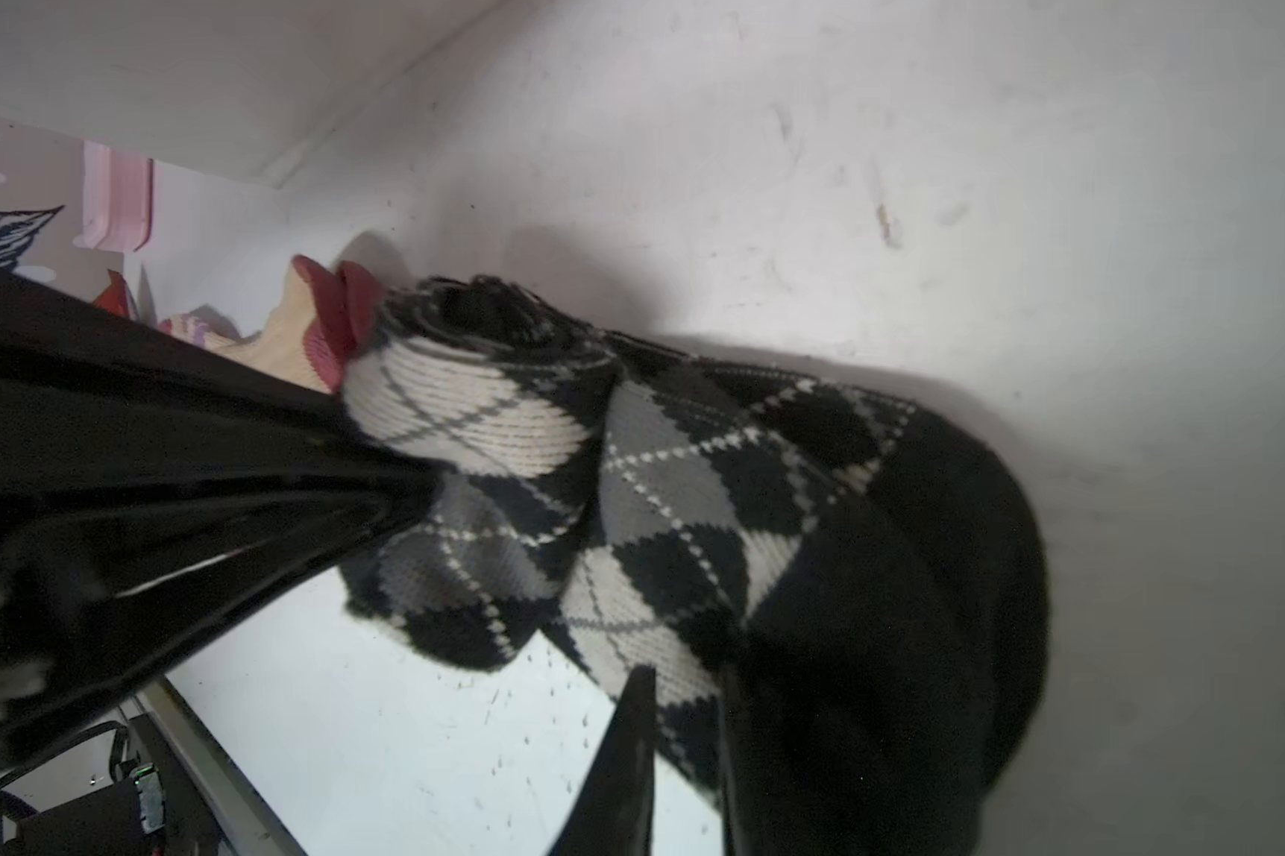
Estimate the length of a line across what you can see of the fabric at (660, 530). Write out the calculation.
True size: about 13.2 cm
Opposite edges: (343, 388), (1036, 699)
Size in pixels = sqrt((1036 - 343)^2 + (699 - 388)^2) = 760 px
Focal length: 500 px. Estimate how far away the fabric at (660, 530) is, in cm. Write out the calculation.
Depth = focal length * true size / size in pixels = 500 * 13.2 / 760 = 8.7 cm
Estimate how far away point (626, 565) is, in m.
0.105
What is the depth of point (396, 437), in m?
0.099
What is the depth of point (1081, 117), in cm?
7.3
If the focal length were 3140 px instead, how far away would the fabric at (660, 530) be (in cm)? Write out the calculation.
Depth = focal length * true size / size in pixels = 3140 * 13.2 / 760 = 54.5 cm
